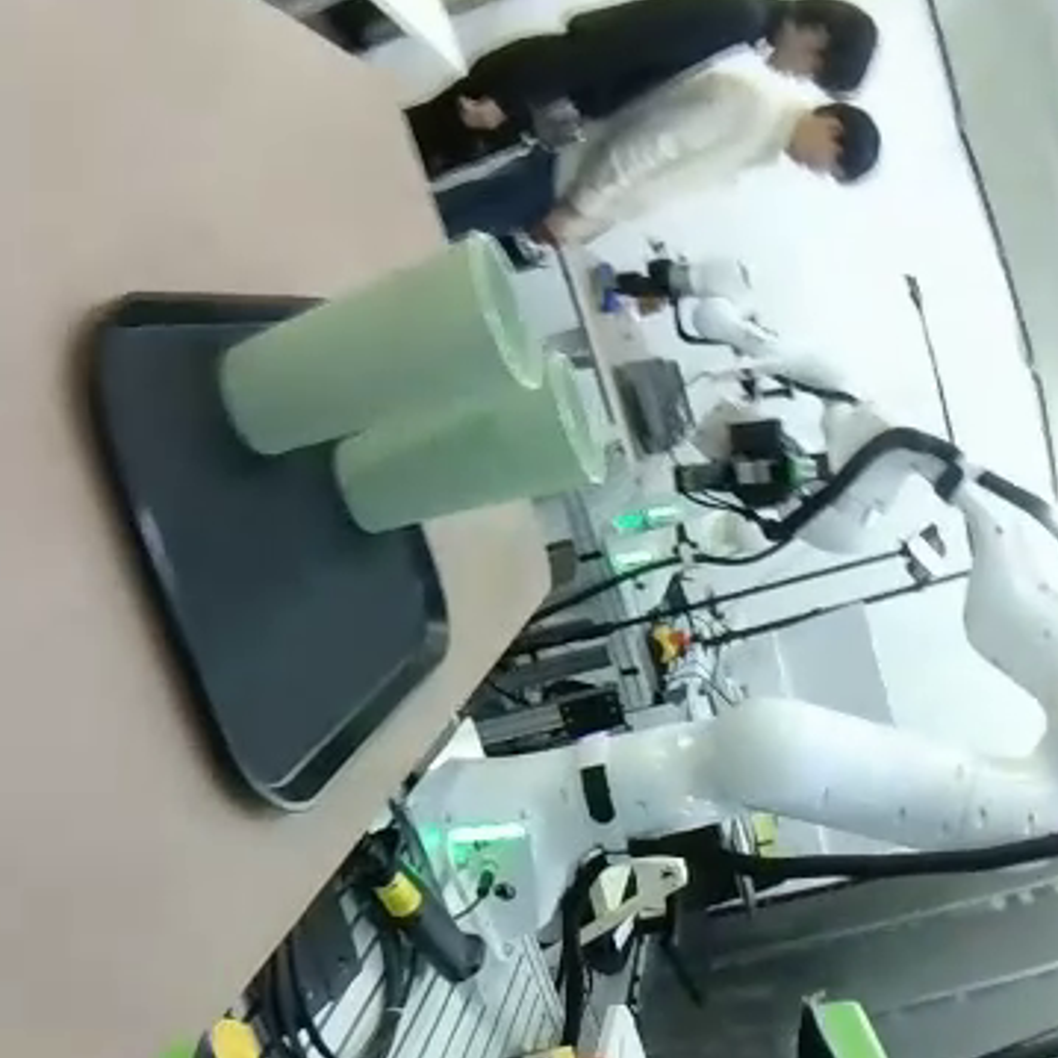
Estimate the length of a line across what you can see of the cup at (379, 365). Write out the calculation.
True span: about 7.1 cm
Edges: (350, 293), (401, 419)
Span in pixels = sqrt((401 - 350)^2 + (419 - 293)^2) = 136 px
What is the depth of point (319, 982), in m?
0.744
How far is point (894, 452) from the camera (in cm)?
96.4
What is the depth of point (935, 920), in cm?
387.2
